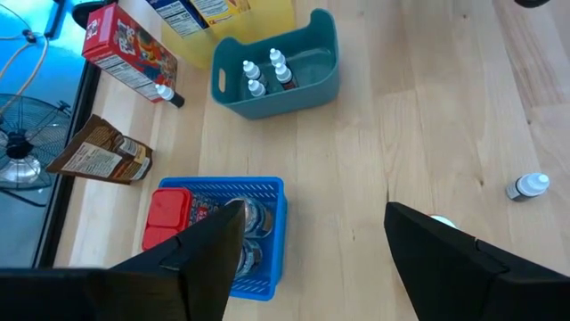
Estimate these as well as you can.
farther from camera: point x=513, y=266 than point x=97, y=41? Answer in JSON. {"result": false}
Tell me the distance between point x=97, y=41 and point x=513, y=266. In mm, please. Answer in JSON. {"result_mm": 435}
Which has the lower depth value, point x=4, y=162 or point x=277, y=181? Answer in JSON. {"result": "point x=277, y=181"}
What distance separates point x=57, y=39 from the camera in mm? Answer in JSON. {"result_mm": 2343}
